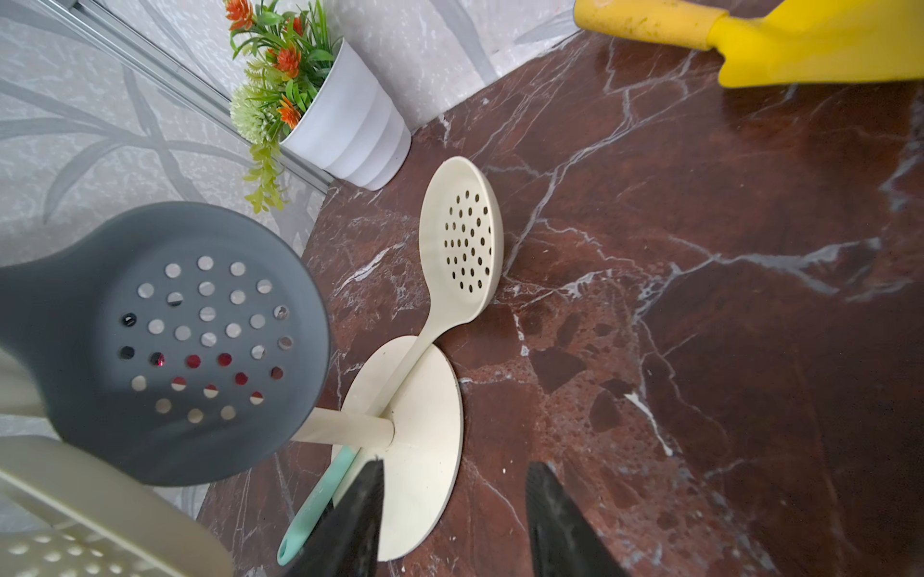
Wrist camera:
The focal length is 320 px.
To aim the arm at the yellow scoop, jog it 0.16 m right and 0.12 m up.
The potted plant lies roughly 0.34 m from the fingertips.
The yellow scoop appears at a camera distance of 0.14 m.
